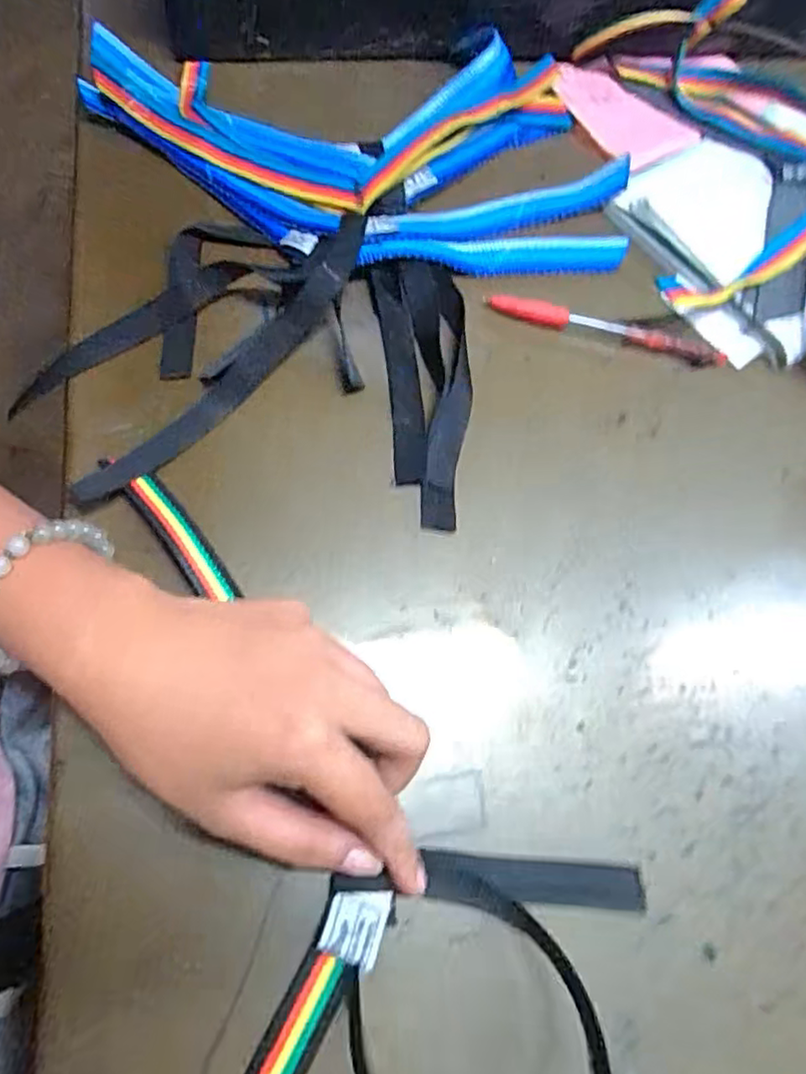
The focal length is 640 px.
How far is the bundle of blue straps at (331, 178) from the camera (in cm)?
39.9
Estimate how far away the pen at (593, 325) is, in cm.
36.2
